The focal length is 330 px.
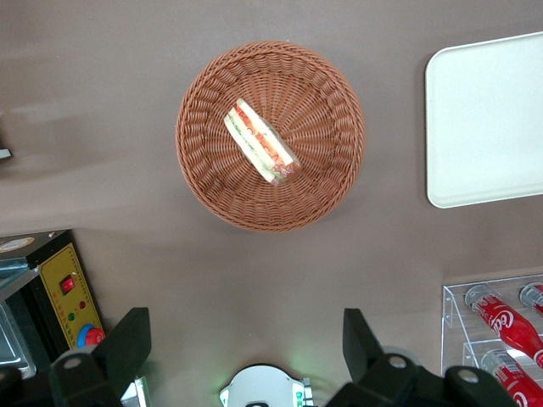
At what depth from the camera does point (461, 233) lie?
0.614 m

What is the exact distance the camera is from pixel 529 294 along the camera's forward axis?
2.092 ft

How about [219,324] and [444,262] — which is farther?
[219,324]

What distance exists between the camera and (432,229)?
24.08 inches

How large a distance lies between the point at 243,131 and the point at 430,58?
32.1 centimetres

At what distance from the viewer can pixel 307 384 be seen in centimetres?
72.7

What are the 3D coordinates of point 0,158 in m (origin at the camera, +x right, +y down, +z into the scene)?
(-0.462, -0.084, 0.553)

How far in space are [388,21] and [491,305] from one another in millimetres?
527

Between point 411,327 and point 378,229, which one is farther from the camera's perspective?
point 411,327

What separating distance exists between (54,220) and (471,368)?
0.696 metres

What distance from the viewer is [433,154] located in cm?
56.5

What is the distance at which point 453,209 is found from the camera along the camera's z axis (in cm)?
59.9

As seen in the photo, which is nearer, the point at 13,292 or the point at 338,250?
the point at 13,292

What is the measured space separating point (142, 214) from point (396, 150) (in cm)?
47.0

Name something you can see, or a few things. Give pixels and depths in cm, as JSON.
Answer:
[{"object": "basket", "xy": [211, 183], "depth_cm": 55.7}, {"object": "sandwich", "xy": [260, 142], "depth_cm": 46.7}]

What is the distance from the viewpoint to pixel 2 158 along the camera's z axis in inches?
22.53

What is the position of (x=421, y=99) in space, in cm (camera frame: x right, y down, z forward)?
(24.2, -17.8, 53.8)

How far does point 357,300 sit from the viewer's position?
66.2cm
